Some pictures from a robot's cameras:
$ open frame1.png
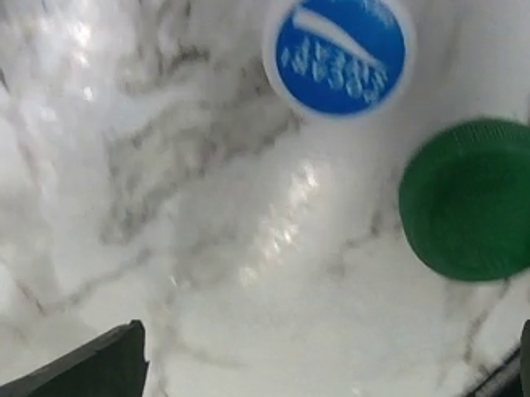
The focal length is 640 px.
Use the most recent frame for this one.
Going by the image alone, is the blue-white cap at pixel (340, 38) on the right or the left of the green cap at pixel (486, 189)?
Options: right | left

left

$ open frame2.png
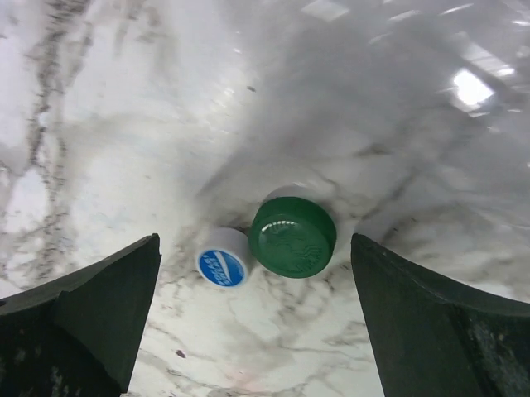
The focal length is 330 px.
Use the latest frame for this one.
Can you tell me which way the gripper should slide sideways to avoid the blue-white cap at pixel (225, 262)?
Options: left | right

right

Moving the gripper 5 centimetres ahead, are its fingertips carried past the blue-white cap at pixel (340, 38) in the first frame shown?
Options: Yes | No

Yes

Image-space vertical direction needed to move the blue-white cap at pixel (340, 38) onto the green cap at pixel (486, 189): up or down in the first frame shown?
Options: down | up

down

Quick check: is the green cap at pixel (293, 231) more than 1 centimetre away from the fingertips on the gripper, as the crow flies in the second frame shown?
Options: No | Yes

Yes

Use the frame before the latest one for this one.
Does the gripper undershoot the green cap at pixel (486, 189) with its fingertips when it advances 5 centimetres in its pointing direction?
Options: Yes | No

No

